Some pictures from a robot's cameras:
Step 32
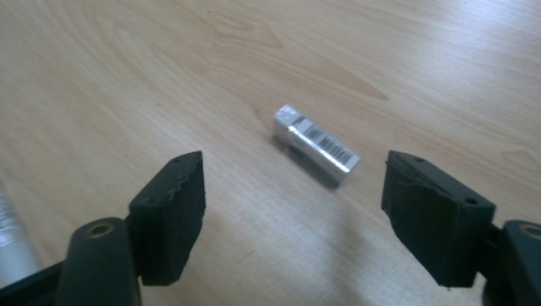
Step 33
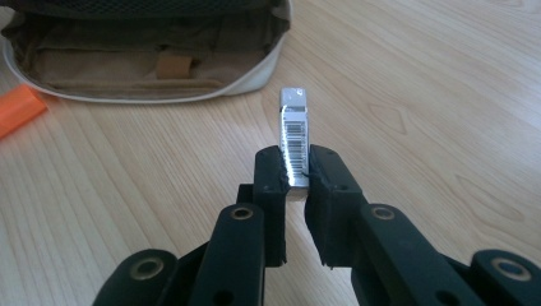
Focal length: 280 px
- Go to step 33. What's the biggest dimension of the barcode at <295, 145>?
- Approximately 0.019 m
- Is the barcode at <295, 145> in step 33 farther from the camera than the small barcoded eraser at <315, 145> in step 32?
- Nope
